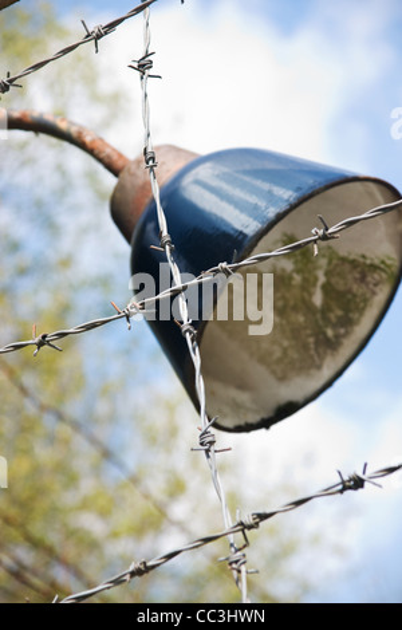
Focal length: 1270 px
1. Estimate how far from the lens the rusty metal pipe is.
Roughly 166 cm from the viewpoint.
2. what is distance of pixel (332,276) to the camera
146 cm or so.
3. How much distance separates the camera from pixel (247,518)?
The depth is 114 cm.
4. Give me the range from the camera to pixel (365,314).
About 144 cm from the camera.
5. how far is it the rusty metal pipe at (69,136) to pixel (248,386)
Approximately 44 cm.
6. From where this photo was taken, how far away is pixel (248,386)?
Depth: 144 cm.
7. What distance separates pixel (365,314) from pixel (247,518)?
Straight line: 38 cm.
